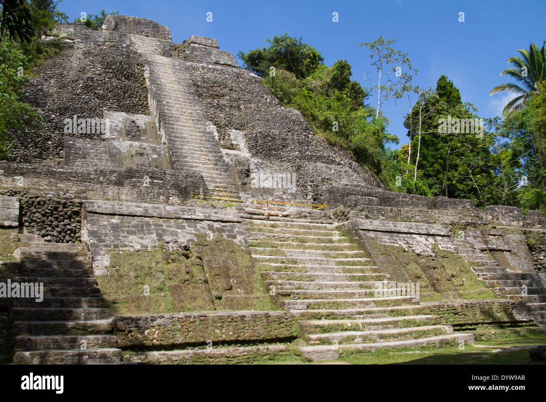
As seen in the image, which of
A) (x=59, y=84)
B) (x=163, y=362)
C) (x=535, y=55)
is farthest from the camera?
(x=535, y=55)

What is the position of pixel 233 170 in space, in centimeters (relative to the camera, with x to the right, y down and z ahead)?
(-131, -99, 1510)

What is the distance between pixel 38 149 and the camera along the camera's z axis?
13.6 metres

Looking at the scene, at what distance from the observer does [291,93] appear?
22219 millimetres

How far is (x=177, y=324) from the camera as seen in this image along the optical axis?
6496 mm

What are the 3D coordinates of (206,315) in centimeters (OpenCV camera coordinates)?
(-98, 168, 674)

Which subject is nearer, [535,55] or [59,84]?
[59,84]

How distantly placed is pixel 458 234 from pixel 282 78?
508 inches

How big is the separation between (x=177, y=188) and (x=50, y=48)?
1116cm

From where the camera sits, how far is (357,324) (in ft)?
25.9

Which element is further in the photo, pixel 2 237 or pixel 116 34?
pixel 116 34

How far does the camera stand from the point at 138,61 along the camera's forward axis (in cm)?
2006

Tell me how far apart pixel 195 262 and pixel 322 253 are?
10.4 feet

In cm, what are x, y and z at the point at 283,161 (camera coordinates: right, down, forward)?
(37, -144, 1667)

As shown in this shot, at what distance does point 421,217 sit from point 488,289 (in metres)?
3.12

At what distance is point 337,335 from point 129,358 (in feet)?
10.8

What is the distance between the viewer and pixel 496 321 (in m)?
9.73

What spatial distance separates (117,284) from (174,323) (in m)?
1.38

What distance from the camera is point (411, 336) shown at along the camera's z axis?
8.12 metres

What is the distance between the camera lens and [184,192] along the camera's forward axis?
11422mm

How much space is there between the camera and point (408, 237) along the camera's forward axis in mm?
11789

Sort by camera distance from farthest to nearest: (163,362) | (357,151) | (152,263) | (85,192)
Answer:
(357,151)
(85,192)
(152,263)
(163,362)

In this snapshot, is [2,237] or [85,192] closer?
[2,237]
